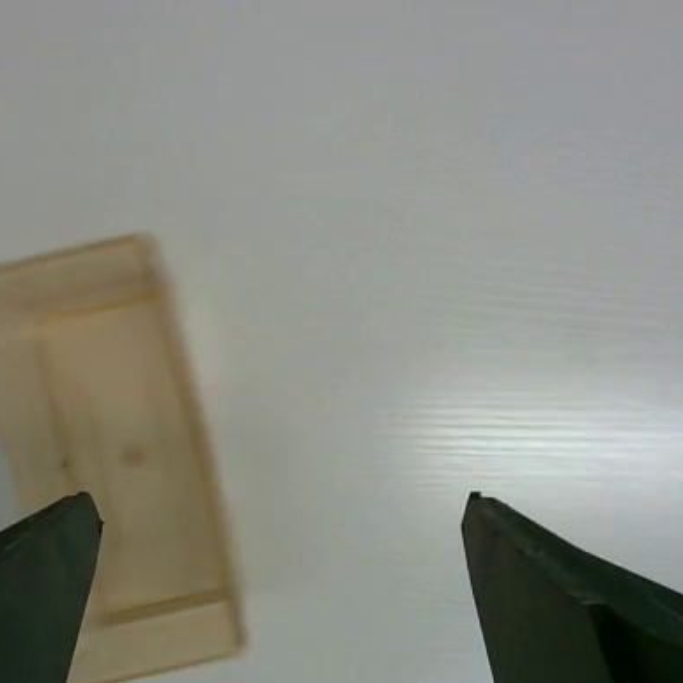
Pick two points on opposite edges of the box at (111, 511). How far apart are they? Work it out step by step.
True size ~ 20.3 cm
Edge pixels: (44, 255), (154, 673)
Size in the image = sqrt((154 - 44)**2 + (673 - 255)**2) = 432 px
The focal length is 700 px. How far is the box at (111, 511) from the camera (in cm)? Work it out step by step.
Depth = focal length * true size / size in the image = 700 * 20.3 / 432 = 32.9 cm
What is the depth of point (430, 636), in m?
0.328
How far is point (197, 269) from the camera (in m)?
0.327
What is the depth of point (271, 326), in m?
0.328
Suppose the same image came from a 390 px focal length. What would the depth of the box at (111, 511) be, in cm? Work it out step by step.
Depth = focal length * true size / size in the image = 390 * 20.3 / 432 = 18.3 cm
